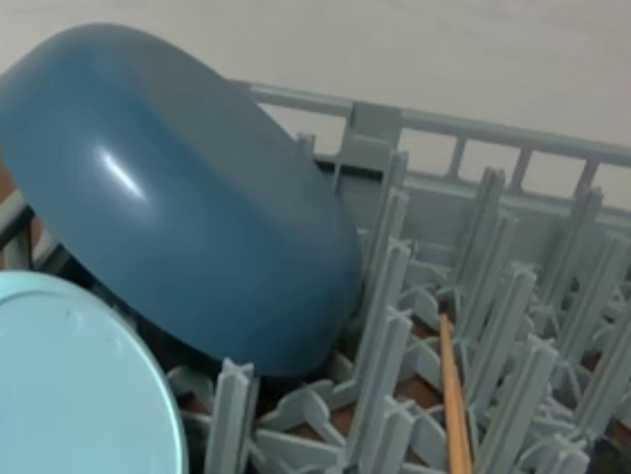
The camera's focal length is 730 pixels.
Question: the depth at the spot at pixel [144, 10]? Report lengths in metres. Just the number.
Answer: 0.576

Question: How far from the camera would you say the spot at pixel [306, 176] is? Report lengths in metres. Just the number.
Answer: 0.361

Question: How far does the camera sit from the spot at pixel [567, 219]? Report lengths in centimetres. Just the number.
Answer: 47.0

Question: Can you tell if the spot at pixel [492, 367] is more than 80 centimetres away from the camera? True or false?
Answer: False

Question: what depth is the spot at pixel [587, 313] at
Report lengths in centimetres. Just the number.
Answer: 40.7

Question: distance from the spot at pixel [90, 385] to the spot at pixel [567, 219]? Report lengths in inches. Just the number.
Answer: 13.6

